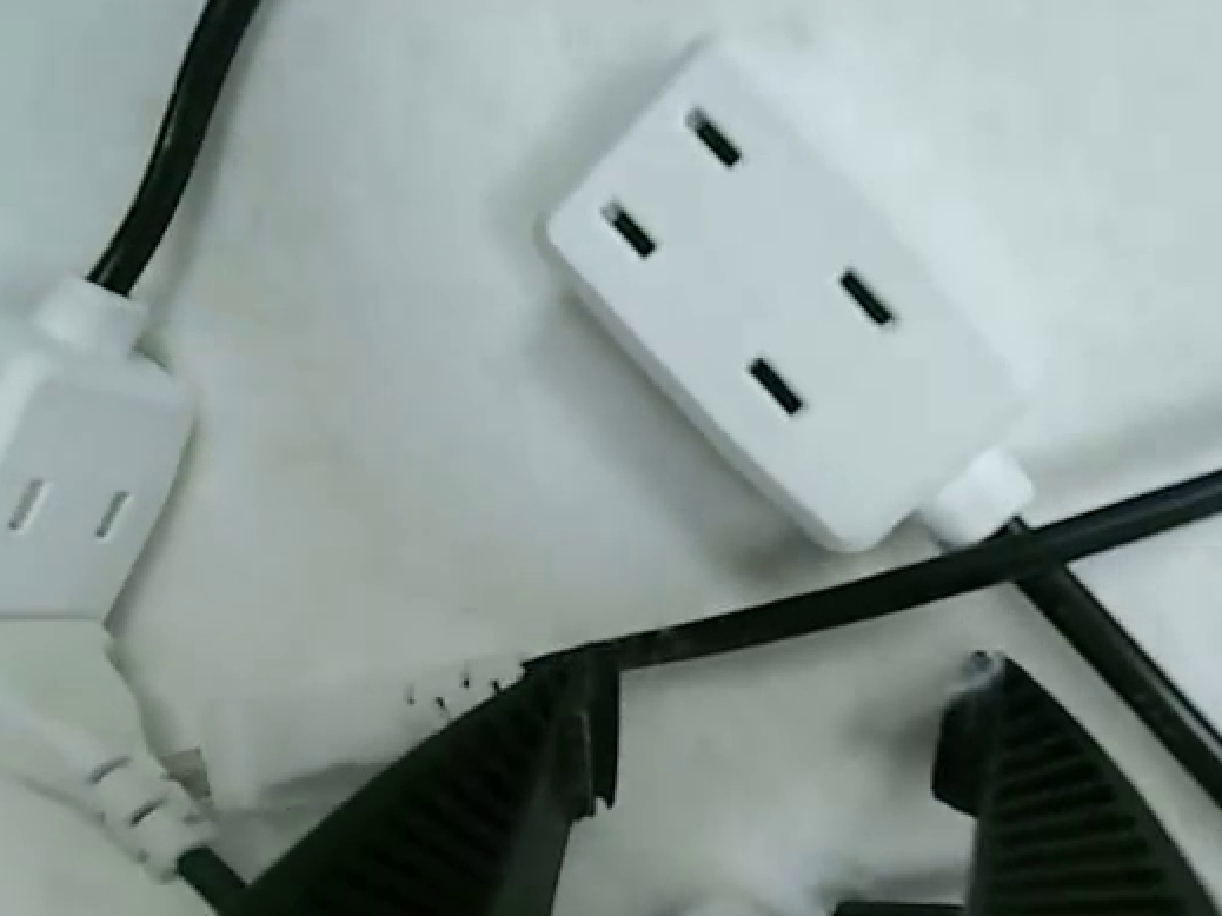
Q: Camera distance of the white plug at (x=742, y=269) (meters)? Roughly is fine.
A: It's roughly 0.11 m from the lens.
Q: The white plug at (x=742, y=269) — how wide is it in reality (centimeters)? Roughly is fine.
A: Approximately 3 cm.
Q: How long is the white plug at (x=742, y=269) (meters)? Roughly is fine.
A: 0.06 m or so.
